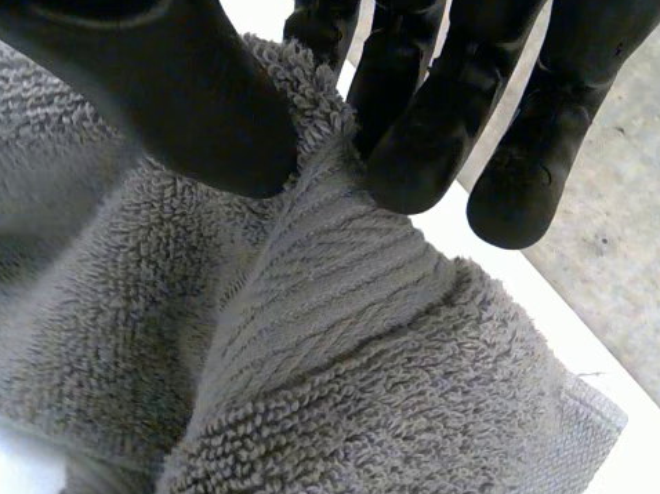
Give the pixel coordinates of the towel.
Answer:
(341, 286)

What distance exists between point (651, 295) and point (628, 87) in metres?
0.217

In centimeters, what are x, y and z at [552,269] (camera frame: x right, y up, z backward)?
(25.6, -2.6, -62.1)

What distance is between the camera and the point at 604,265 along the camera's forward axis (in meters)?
0.586

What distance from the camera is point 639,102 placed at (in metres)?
0.548

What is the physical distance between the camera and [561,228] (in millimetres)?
609

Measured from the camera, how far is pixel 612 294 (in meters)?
0.584

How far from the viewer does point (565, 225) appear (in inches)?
23.90

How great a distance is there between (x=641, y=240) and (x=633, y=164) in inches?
3.13

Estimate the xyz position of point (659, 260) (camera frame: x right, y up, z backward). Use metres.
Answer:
(0.339, -0.014, -0.552)

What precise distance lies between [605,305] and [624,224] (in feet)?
0.299

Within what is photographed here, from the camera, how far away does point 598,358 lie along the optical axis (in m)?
0.562

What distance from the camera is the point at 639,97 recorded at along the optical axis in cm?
54.8

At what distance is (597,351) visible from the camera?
57.1 centimetres
